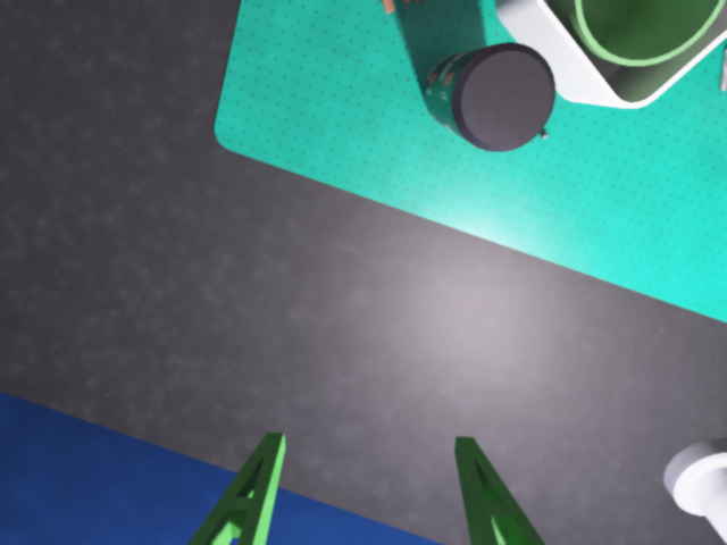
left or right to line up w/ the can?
right

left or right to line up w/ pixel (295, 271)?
left

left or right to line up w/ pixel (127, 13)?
left

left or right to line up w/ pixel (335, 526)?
left

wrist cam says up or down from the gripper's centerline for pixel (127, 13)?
up

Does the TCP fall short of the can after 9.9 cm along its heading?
yes

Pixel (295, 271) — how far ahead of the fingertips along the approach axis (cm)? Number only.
27.8

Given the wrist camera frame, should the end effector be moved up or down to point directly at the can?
up

